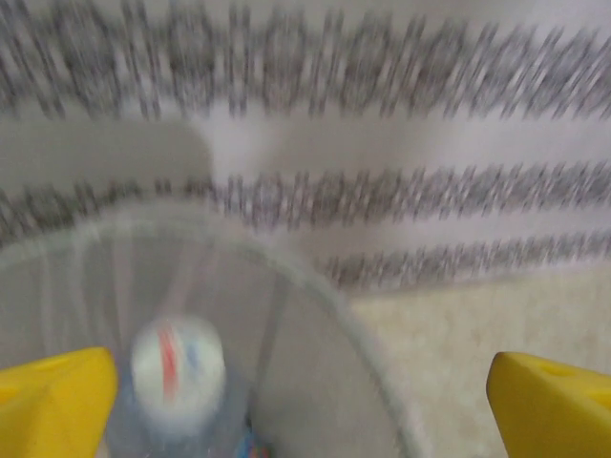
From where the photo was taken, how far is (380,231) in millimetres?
429

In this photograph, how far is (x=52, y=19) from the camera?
204 mm

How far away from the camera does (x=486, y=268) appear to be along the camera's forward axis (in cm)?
56.3

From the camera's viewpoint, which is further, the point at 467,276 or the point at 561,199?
the point at 467,276

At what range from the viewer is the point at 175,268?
236 millimetres

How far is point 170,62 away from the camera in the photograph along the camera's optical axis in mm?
236

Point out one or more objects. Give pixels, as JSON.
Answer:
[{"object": "blurred white-capped bottle", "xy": [177, 373]}]

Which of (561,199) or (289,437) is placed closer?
(289,437)

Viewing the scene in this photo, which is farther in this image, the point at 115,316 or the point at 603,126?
the point at 603,126

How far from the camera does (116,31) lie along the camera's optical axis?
215 mm

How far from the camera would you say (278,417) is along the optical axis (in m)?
0.313

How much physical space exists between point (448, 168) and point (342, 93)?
6.06 inches

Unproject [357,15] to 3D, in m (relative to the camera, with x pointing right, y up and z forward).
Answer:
(0.038, 0.139, 0.240)

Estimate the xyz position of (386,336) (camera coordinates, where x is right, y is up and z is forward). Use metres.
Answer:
(0.119, -0.142, 0.511)

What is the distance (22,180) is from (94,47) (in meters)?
0.123

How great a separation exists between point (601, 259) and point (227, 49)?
711 millimetres

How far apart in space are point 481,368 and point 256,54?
47.8 cm

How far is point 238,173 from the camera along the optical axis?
31.7cm
